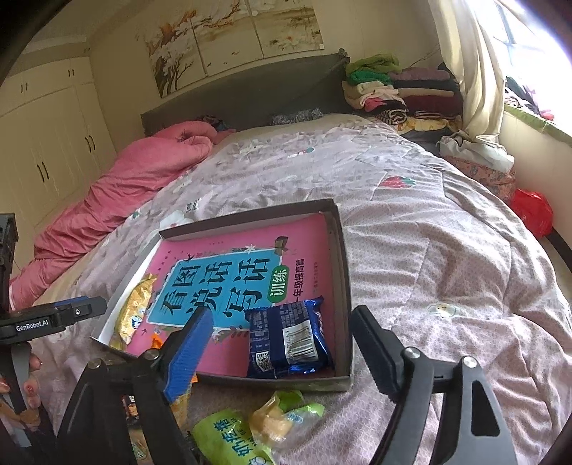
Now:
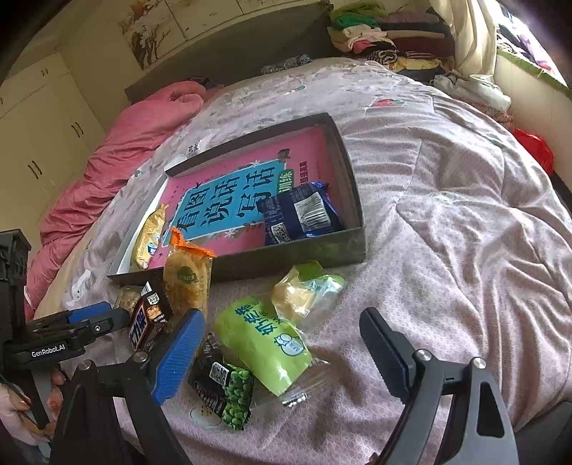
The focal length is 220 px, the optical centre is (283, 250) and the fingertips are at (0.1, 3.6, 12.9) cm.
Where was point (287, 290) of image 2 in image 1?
[265, 421]
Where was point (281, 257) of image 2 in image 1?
[263, 385]
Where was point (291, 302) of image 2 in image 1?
[268, 432]
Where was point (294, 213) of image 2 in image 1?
[281, 342]
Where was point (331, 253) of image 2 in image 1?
[314, 387]
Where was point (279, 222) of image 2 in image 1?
[265, 350]
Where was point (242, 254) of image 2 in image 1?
[224, 379]
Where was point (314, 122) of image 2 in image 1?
[318, 209]
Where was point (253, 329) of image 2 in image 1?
[230, 449]
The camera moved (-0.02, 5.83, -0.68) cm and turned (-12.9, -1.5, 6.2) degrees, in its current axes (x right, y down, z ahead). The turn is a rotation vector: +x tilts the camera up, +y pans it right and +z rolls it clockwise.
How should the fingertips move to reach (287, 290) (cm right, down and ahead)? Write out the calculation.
Match in image 1: (265, 421)
Lens distortion: too large to triangulate
Depth ≈ 14.0 cm
Right of the camera = (x - centre x) · depth / focal length = (287 - 283) · 14.0 / 220 = 0.3 cm
Down from the camera = (y - centre y) · depth / focal length = (290 - 250) · 14.0 / 220 = 2.5 cm
From the fingertips = (right, down, depth) - fingertips = (0.3, 2.5, 14.0) - (0.1, 3.6, 12.9) = (0.2, -1.1, 1.1) cm
Between the fingers? maybe
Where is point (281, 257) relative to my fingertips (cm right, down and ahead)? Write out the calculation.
Match in image 1: (263, 385)
Lens distortion: too large to triangulate
Depth ≈ 15.6 cm
Right of the camera = (x - centre x) · depth / focal length = (281 - 283) · 15.6 / 220 = -0.1 cm
Down from the camera = (y - centre y) · depth / focal length = (257 - 250) · 15.6 / 220 = 0.5 cm
From the fingertips = (right, down, depth) - fingertips = (-0.1, 0.5, 15.6) - (0.1, 3.6, 12.9) = (-0.2, -3.1, 2.7) cm
Between the fingers? no
